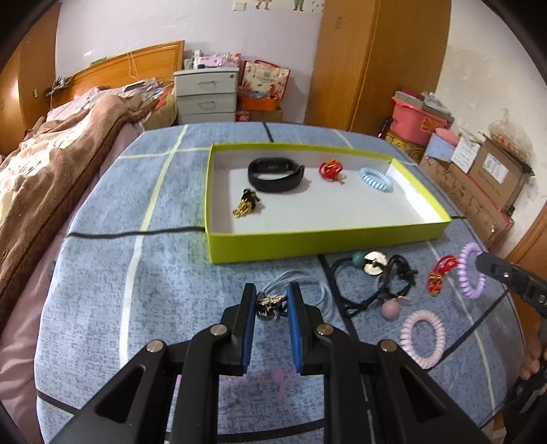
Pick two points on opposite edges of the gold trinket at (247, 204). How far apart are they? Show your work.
Actual size ≈ 2.7 cm
Edge pixels: (241, 216), (254, 191)
Size in pixels = √((254 - 241)² + (216 - 191)²) = 28 px
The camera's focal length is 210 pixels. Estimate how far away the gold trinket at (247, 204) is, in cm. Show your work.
Distance = focal length × actual size / size in pixels = 210 × 2.7 / 28 = 20.2 cm
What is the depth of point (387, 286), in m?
0.15
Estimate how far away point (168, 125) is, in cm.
100.1
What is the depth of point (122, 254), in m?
0.15
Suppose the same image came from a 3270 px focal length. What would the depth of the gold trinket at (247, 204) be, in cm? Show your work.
Distance = focal length × actual size / size in pixels = 3270 × 2.7 / 28 = 315.3 cm
